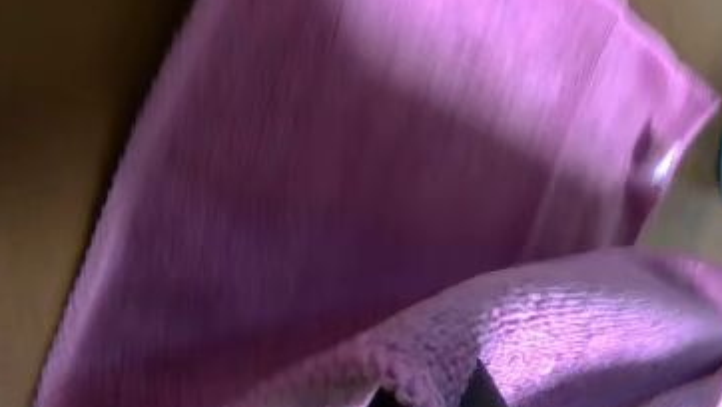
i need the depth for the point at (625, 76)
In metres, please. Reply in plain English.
Depth: 0.276 meters.
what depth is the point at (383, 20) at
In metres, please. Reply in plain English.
Around 0.158 meters.
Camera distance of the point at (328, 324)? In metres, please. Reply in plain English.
That's 0.175 meters.
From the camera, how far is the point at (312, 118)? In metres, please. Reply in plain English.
Estimated at 0.152 meters.
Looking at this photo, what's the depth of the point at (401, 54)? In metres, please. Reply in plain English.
0.167 meters, roughly.
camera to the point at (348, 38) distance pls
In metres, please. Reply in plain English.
I'd say 0.152 meters.
